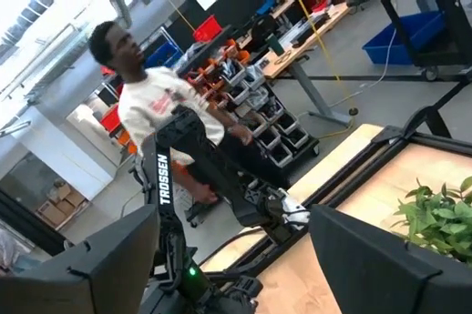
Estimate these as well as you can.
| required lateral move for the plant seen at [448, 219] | right |
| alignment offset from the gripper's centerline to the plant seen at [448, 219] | 286 millimeters right; 130 millimeters down |
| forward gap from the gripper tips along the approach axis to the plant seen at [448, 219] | 212 millimeters |
